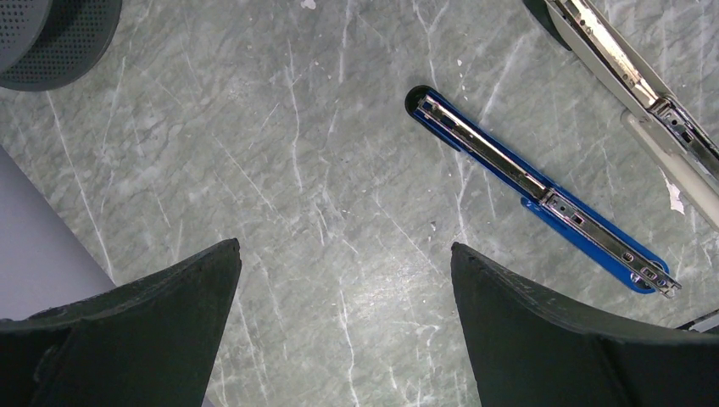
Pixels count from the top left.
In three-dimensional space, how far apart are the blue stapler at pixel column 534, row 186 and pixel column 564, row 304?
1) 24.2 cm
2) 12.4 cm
1)
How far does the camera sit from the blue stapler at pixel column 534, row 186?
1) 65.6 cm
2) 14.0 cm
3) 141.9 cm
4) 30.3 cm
4)
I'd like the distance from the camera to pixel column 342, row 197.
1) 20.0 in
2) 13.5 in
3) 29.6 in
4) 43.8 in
2)
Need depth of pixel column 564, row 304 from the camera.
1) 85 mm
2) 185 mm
1)
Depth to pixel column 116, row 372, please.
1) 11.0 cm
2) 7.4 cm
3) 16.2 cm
2)
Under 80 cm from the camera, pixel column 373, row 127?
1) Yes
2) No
1)
